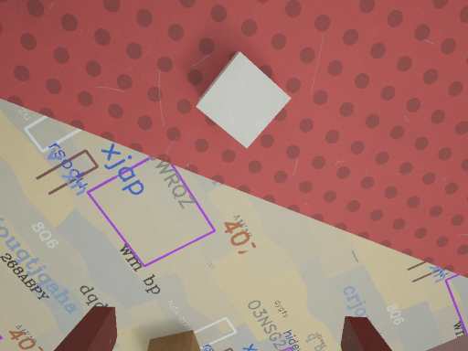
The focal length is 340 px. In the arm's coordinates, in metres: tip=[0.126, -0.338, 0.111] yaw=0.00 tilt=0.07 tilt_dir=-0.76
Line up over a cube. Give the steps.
Cube: at (242, 100)
Where the gripper would land: (225, 165)
Offset right in the image ≈ 0.008 m
Offset up in the image ≈ 0.049 m
Image right, in the arm's axes = (cos(yaw), sin(yaw)) = (cos(0.00), sin(0.00)) = (1.000, 0.000)
Image up, in the arm's axes = (-sin(yaw), cos(yaw)) = (0.000, 1.000)
Move = offset right * image right + offset up * image up = 0.008 * (1.000, 0.000) + 0.049 * (0.000, 1.000) = (0.008, 0.049) m
New position = tip + move = (0.126, -0.338) + (0.008, 0.049) = (0.134, -0.289) m
Distance to move = sqrt(0.008^2 + 0.049^2) = 0.050 m
Lined up already (within 0.02 m)? 0.050 >= 0.02, so no
